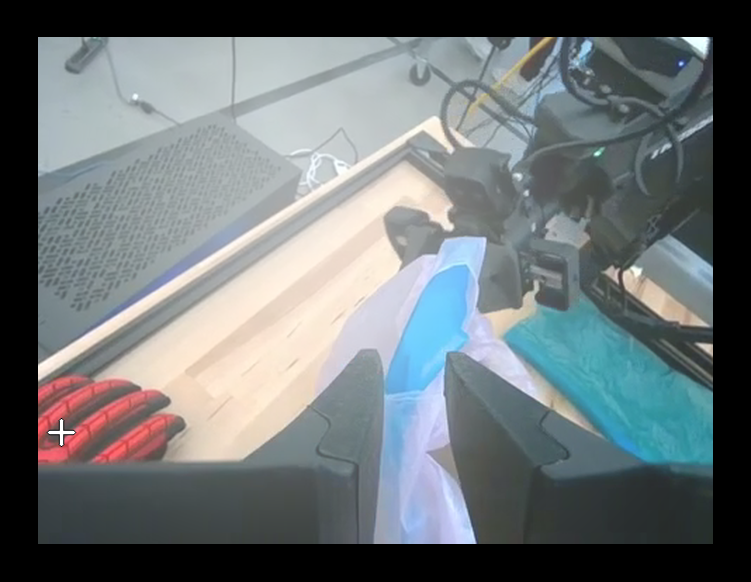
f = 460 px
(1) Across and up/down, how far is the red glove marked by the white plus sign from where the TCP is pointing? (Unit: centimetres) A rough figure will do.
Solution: 27 left / 17 down
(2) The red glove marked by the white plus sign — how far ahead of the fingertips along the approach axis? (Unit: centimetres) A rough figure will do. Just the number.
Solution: 21
